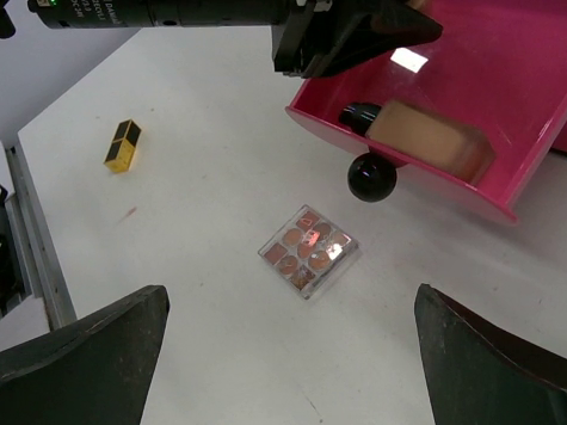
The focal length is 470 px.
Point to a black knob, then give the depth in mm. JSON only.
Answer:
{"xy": [371, 177], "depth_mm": 283}

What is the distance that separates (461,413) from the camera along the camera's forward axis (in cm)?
10.3

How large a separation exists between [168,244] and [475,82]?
349mm

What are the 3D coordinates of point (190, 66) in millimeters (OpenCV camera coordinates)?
(-136, -215, 714)

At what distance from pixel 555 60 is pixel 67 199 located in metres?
0.602

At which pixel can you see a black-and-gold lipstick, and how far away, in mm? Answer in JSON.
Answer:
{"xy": [123, 145], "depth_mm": 629}

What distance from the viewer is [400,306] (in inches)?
13.87

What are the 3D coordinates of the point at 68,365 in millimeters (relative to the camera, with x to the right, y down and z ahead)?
(-42, 30, 91)

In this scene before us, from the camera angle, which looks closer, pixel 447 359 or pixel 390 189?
pixel 447 359

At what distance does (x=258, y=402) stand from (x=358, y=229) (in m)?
0.168

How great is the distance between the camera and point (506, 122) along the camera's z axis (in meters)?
0.269

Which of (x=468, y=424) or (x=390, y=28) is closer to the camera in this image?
(x=468, y=424)

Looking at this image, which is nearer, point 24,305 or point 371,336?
point 371,336

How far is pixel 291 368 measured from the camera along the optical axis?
1.192 ft

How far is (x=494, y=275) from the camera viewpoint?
333mm

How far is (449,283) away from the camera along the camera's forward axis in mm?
345

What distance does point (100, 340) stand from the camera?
105 millimetres

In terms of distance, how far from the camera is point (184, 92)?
2.226 ft

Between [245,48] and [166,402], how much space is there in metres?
0.483

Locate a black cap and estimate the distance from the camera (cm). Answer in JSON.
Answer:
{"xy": [359, 117], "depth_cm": 30.5}
